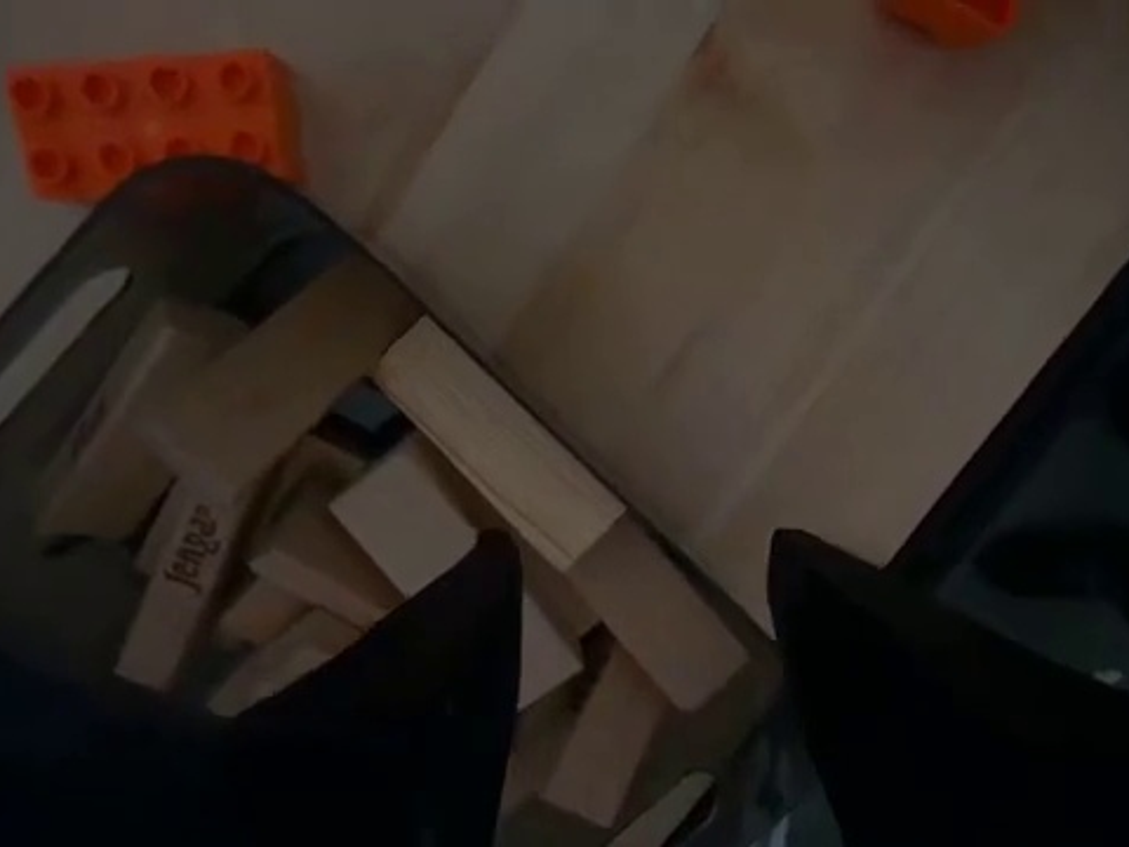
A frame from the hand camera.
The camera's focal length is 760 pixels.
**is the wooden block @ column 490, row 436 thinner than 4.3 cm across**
yep

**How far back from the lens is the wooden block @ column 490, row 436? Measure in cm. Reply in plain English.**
Approximately 18.1 cm.

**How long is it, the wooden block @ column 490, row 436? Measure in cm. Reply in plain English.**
around 6.9 cm

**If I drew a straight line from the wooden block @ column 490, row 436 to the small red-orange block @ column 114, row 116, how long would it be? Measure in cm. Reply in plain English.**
My estimate is 12.6 cm.

